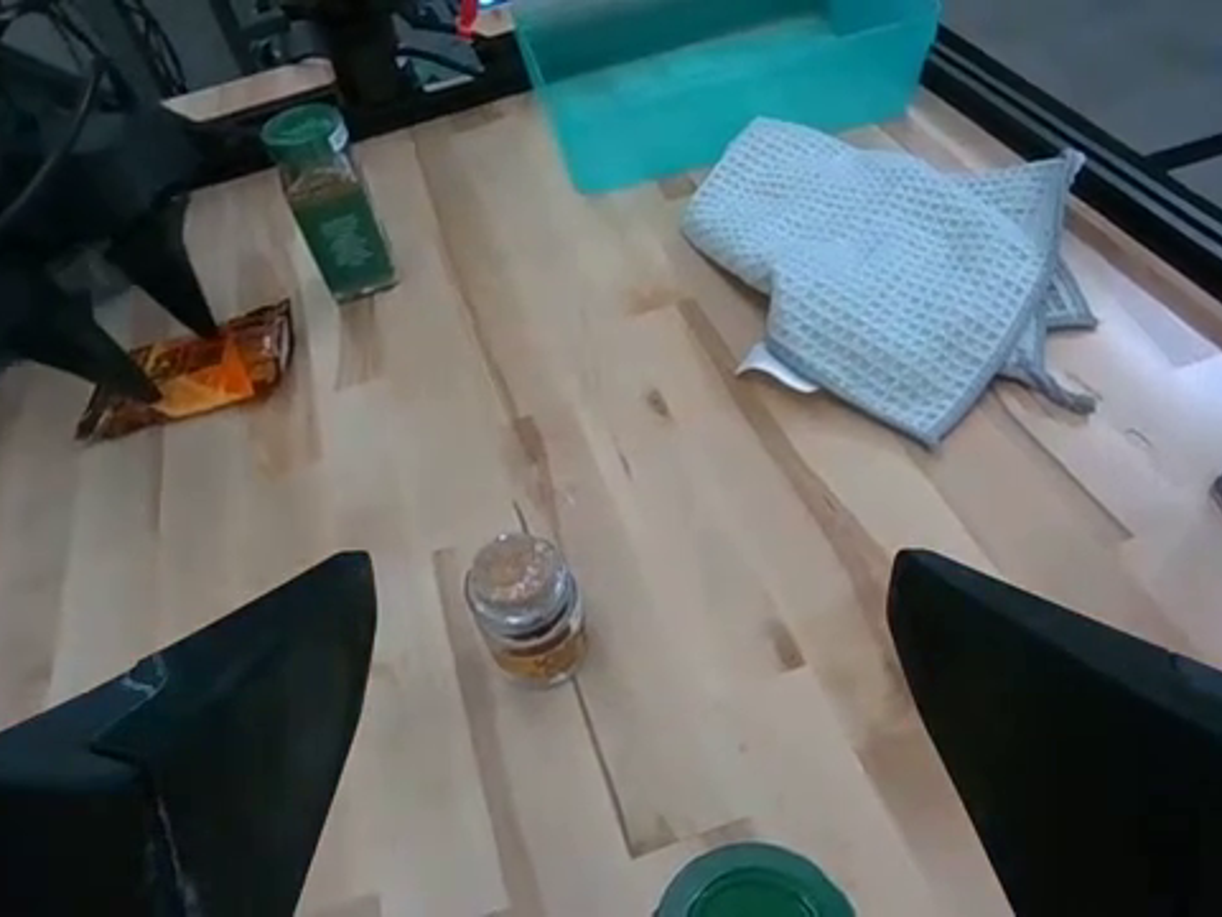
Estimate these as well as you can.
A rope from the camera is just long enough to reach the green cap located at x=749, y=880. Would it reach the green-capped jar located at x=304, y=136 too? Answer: no
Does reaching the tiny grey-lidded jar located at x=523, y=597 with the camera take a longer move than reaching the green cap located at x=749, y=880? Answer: yes
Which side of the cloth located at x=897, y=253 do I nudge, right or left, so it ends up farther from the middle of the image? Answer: left
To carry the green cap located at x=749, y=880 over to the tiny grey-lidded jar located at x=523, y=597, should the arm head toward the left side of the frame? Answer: yes
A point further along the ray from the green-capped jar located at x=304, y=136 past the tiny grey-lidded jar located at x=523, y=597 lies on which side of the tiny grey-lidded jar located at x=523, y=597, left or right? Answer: right
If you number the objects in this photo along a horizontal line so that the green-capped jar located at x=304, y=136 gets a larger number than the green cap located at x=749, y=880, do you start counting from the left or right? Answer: right
